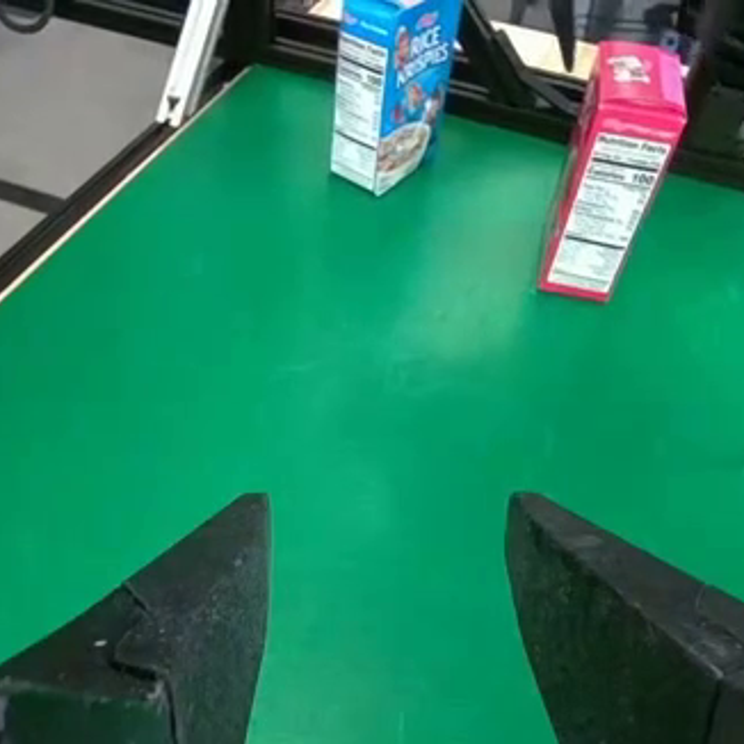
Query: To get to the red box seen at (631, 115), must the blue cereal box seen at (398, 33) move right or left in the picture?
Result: right
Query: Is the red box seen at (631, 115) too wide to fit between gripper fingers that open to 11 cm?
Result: no
